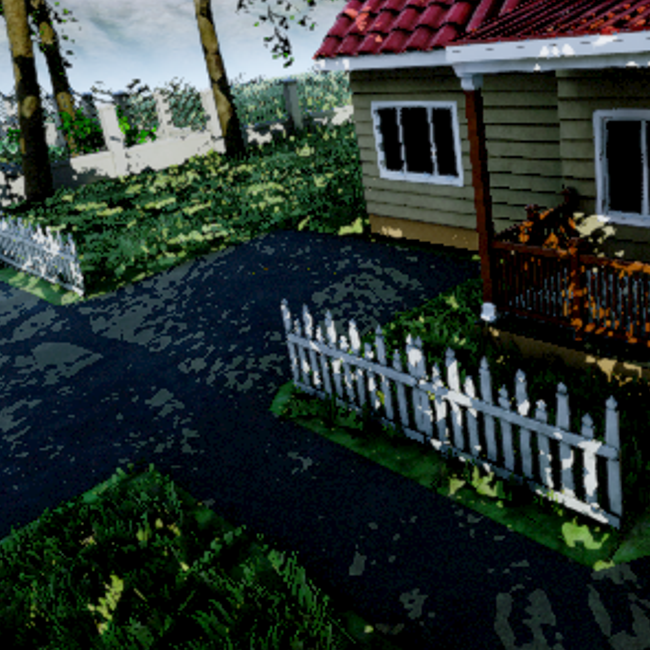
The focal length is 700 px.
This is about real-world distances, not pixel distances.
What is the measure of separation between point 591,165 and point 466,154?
2.98m

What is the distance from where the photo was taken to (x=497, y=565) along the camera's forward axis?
5.24 metres

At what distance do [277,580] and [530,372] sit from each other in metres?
3.36

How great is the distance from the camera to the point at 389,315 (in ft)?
31.1

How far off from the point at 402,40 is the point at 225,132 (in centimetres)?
1217

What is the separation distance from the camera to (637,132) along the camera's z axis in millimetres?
7480

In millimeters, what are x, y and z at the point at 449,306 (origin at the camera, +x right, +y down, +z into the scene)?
(1685, -270, 9270)

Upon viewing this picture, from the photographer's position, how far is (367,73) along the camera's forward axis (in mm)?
11812

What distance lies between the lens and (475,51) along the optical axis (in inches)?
252

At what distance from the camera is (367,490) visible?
6.34 m

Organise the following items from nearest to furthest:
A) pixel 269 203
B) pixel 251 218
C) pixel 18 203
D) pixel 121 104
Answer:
1. pixel 251 218
2. pixel 269 203
3. pixel 18 203
4. pixel 121 104

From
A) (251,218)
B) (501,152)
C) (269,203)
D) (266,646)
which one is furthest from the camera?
(269,203)

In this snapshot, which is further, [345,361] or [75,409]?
[75,409]

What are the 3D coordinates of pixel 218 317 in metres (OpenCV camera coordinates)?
(-1.44, -0.18, 10.62)

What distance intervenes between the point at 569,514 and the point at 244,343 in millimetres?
5192

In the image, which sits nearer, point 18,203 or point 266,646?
point 266,646

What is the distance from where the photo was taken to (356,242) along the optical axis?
12684 millimetres

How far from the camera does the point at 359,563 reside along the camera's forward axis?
5.59m

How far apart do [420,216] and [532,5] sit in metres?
5.24

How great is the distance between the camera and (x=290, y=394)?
8191 mm

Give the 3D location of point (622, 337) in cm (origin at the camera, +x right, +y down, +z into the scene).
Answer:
(293, 12, 660)

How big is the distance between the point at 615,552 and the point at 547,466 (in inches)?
30.5

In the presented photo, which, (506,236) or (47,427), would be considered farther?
(47,427)
